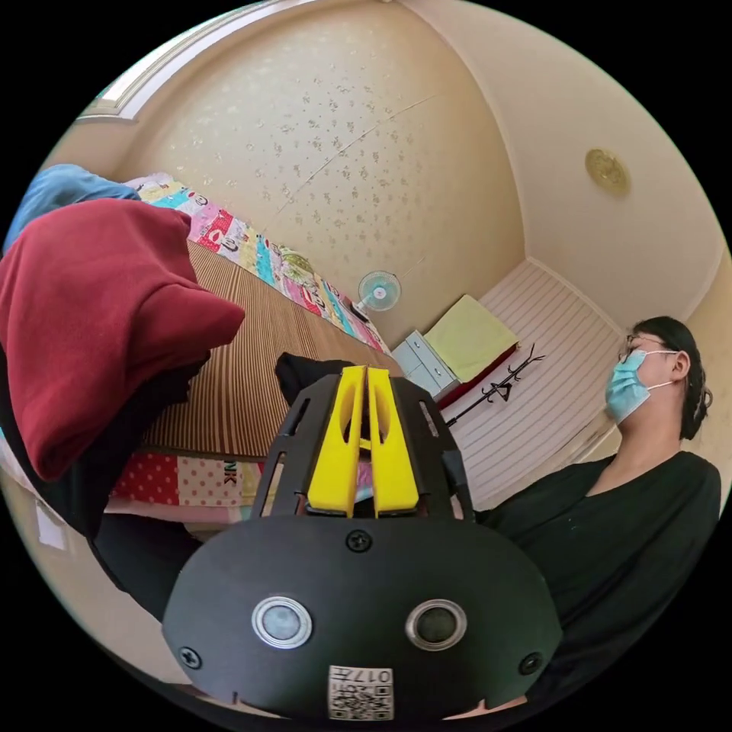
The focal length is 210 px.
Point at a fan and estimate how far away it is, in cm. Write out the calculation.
Pixel: (377, 290)
Edges: (365, 276), (382, 310)
Size in pixels = √((382 − 365)² + (310 − 276)²) = 38 px
Real size ≈ 39.3 cm
Distance from the camera = focal length × real size ÷ size in pixels = 210 × 39.3 ÷ 38 = 217.2 cm
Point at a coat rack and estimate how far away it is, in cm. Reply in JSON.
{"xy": [504, 390], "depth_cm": 268.6}
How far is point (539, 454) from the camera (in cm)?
228.8
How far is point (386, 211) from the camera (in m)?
1.78
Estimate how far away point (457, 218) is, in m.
2.08
